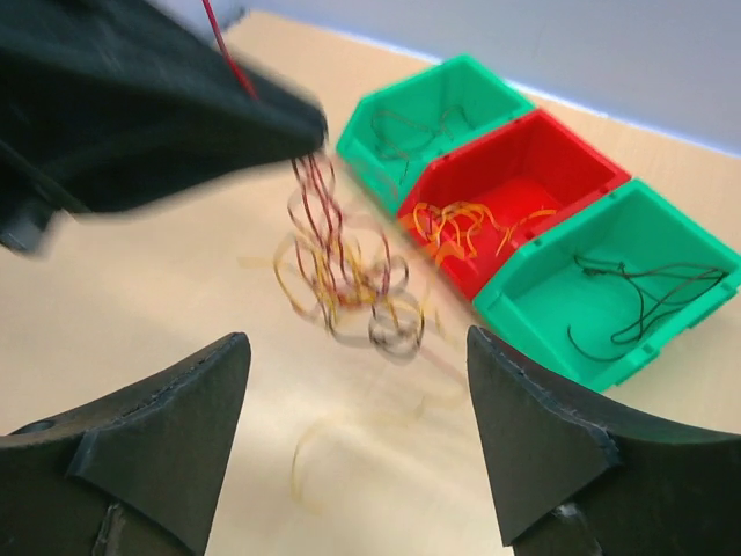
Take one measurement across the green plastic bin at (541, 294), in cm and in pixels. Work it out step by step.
Actual size ≈ 12.2 cm
Opposite edges: (561, 224), (660, 349)
Size in pixels = √((660 - 561)² + (349 - 224)²) = 159 px
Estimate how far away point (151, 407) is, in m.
0.085
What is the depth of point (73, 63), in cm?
11.3
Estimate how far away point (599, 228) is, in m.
0.412
